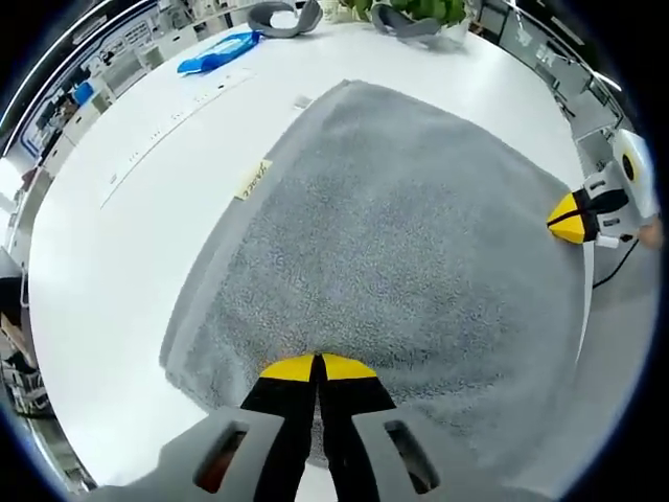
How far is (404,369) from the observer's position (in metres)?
0.111

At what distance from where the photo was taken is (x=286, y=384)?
7.7 centimetres

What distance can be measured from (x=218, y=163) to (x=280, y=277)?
124 millimetres

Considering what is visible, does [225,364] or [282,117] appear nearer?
[225,364]

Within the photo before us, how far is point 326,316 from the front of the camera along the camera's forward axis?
0.123 m

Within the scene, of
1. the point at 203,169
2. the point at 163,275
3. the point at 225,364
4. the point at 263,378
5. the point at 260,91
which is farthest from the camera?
the point at 260,91

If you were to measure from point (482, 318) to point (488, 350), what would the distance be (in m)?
0.025

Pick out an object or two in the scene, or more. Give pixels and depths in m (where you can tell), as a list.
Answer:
- blue plastic packet (218, 47)
- grey terry towel (386, 230): 0.138 m
- thin white strip (172, 121): 0.206 m

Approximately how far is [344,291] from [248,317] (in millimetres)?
60

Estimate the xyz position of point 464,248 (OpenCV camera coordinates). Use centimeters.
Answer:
(9.8, -0.4, 13.5)

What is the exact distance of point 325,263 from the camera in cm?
13.3

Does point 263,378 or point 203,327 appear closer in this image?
point 263,378

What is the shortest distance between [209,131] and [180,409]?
26.1 cm

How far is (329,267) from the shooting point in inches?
5.20

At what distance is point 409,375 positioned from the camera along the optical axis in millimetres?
110

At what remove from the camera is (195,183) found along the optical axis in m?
0.165

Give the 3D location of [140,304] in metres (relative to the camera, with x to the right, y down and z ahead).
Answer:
(-0.152, 0.041, 0.131)

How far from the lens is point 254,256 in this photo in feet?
0.445
